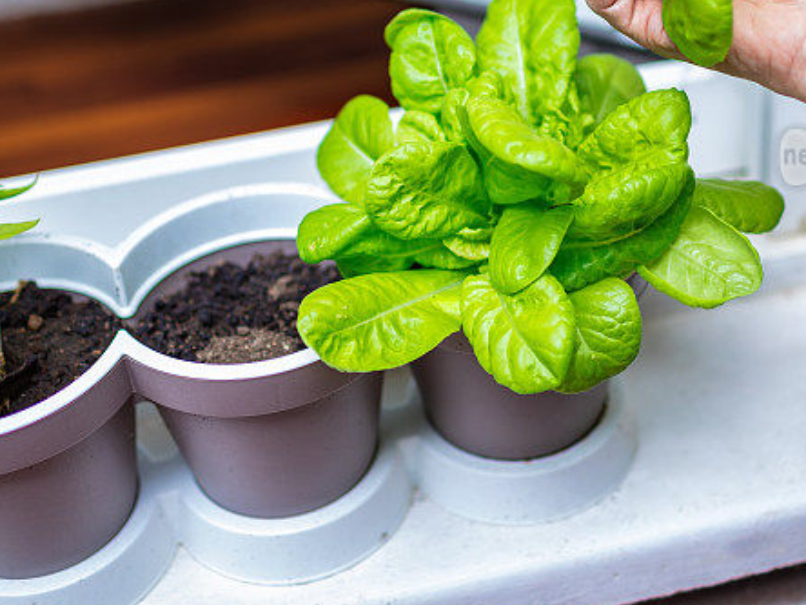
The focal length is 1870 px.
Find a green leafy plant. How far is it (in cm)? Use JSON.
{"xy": [516, 204], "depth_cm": 91.9}
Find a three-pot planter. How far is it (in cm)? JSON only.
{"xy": [224, 436], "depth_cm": 95.1}
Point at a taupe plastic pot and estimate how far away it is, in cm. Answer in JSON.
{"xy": [13, 456], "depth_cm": 89.5}
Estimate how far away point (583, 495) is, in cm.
102.1
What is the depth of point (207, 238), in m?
1.046
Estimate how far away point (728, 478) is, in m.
1.038
